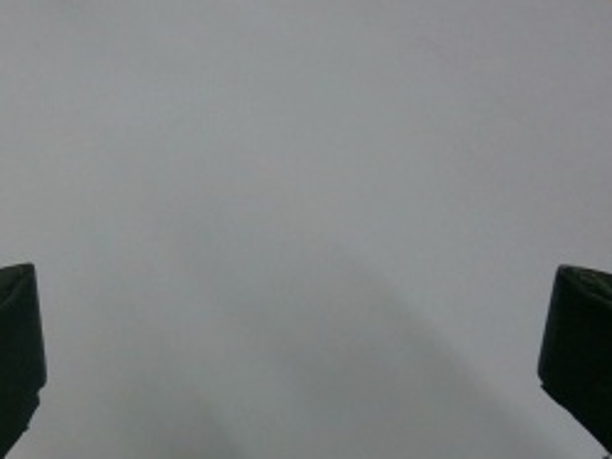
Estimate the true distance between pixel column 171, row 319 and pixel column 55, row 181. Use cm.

~7.3 cm

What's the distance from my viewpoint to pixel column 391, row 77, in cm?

Around 26.8 cm.

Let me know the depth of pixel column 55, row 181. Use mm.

194 mm from the camera.

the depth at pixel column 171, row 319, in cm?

About 17.4 cm.

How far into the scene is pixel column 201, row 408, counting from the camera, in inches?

I'd say 6.3 in.

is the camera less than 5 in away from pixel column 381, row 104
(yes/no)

No.

